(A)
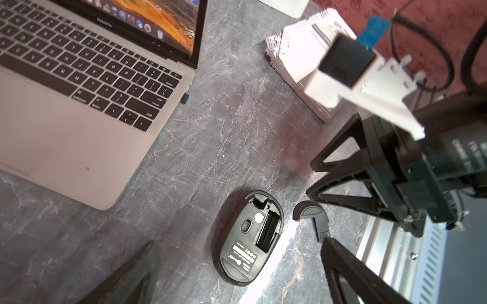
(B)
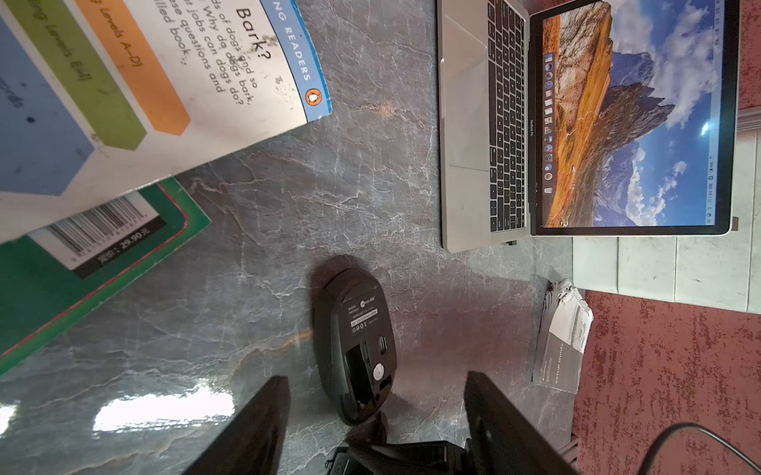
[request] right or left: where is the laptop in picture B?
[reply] right
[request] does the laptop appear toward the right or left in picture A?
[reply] left
